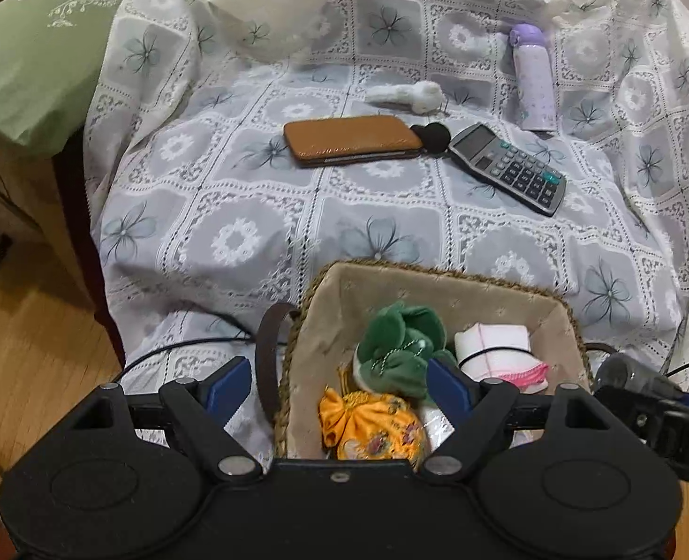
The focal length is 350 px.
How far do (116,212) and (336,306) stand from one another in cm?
25.5

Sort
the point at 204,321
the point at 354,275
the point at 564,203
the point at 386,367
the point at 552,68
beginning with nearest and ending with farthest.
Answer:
the point at 386,367, the point at 354,275, the point at 204,321, the point at 564,203, the point at 552,68

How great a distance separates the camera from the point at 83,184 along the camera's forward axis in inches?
13.76

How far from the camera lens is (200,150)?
1.165ft

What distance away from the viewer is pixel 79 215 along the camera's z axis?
37.1 cm

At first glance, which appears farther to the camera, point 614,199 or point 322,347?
point 614,199

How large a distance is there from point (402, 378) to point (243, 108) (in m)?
0.405

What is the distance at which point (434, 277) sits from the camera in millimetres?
279

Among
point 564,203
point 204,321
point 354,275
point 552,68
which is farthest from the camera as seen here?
point 552,68

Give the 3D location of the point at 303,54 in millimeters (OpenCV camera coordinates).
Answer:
(-73, -406, 525)

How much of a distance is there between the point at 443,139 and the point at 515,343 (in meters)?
0.243

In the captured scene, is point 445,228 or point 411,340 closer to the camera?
point 411,340

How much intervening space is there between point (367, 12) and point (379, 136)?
27.4 centimetres

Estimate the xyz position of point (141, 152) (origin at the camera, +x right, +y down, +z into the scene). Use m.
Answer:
(-0.253, -0.160, 0.358)

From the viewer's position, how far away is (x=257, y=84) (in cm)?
48.3

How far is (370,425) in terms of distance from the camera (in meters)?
0.227

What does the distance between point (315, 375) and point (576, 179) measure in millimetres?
439

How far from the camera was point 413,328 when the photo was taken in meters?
0.275

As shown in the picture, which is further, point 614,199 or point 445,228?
point 614,199

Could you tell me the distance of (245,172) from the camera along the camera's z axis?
1.100 feet

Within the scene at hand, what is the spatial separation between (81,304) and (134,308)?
85.8 centimetres

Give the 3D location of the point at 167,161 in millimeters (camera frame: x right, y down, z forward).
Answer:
(-204, -137, 346)

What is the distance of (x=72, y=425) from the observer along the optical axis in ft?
0.204
